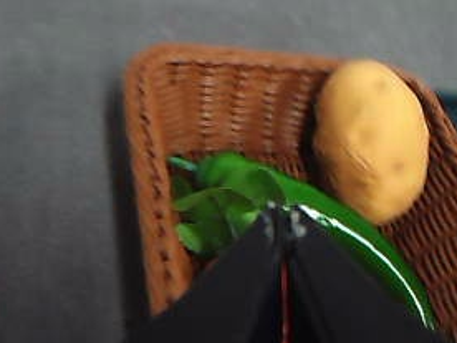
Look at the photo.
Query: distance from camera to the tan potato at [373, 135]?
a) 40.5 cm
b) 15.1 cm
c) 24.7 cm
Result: a)
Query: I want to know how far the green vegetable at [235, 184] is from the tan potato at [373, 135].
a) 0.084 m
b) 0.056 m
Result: a)
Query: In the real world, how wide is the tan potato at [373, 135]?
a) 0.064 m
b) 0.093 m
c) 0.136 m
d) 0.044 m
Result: a)
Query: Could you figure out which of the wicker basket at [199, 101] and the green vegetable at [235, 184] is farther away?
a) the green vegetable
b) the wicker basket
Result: b)
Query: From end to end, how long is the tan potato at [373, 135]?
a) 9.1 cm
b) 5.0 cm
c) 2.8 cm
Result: a)
